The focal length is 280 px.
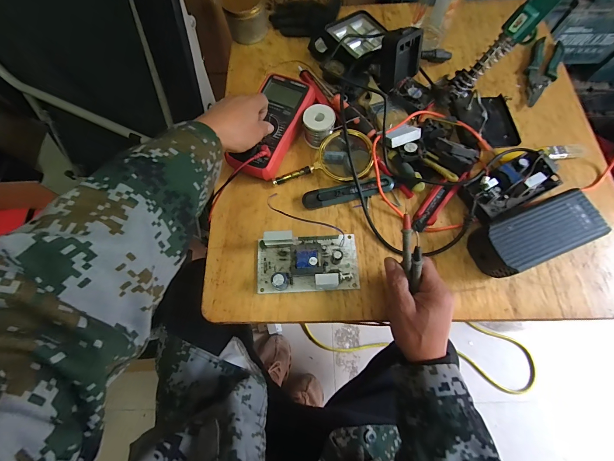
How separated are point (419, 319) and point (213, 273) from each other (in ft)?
0.966

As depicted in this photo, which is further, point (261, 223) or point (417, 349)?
point (261, 223)

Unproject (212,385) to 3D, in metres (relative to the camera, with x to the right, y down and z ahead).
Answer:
(-0.145, 0.237, 0.430)

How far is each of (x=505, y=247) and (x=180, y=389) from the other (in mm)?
517

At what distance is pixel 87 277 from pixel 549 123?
2.290ft

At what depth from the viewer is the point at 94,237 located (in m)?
0.215

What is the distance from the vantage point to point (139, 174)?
260mm

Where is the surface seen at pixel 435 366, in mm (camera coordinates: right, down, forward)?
(146, 156, 320)

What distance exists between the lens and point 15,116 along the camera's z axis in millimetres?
1029

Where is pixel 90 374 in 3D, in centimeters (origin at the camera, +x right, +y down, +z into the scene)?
(-14.3, 9.5, 18.5)

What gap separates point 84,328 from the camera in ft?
0.608

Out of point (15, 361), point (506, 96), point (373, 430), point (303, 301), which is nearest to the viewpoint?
point (15, 361)

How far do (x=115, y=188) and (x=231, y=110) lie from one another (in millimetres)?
180

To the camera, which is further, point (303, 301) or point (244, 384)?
point (303, 301)

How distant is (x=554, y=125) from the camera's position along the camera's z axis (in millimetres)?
493

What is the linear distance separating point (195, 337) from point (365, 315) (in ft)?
1.113

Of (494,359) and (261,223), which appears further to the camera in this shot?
(494,359)

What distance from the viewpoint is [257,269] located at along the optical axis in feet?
1.393

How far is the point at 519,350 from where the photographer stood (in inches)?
33.39

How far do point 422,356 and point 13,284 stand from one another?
36.8cm

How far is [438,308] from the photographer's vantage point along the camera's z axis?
0.327 metres

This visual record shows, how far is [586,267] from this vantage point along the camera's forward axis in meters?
0.413

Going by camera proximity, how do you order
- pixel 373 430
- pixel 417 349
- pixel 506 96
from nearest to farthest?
pixel 417 349 → pixel 373 430 → pixel 506 96
